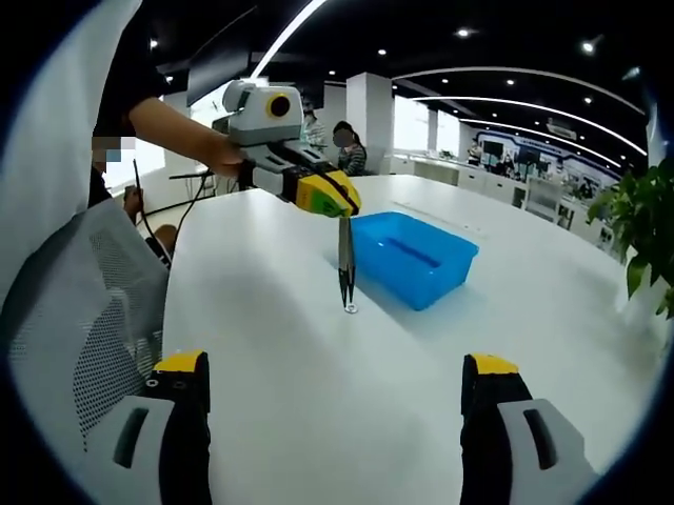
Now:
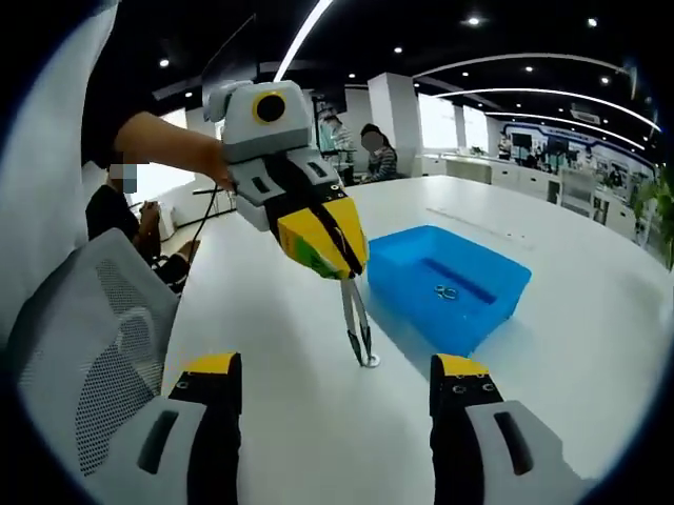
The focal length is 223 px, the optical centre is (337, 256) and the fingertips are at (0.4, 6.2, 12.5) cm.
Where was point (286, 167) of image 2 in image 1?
[288, 152]
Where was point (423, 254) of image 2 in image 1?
[390, 234]
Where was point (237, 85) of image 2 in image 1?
[252, 84]
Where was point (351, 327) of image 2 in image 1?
[342, 263]
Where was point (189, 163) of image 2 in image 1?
[188, 148]
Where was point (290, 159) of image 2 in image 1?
[287, 147]
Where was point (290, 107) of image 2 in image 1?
[293, 108]
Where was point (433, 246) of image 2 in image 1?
[398, 229]
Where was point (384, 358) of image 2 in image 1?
[361, 307]
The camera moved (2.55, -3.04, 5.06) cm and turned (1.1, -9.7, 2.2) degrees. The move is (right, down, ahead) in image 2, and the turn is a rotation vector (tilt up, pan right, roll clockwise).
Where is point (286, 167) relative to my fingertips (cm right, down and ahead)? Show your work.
Same point in image 1: (288, 152)
Lens distortion: too large to triangulate
Depth by eye ≈ 17.0 cm
Right of the camera ≈ -4.2 cm
Down from the camera ≈ -7.3 cm
Offset = (right, down, depth) − fingertips = (-4.2, -7.3, 17.0) − (0.4, 6.2, 12.5) = (-4.6, -13.5, 4.5) cm
Would the fingertips close on that exact spot? no
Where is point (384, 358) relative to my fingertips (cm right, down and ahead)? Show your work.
Same point in image 1: (361, 307)
Lens distortion: too large to triangulate
Depth by eye ≈ 17.5 cm
Right of the camera ≈ 4.1 cm
Down from the camera ≈ 8.8 cm
Offset = (right, down, depth) − fingertips = (4.1, 8.8, 17.5) − (0.4, 6.2, 12.5) = (3.7, 2.6, 5.0) cm
Would the fingertips close on that exact spot? no
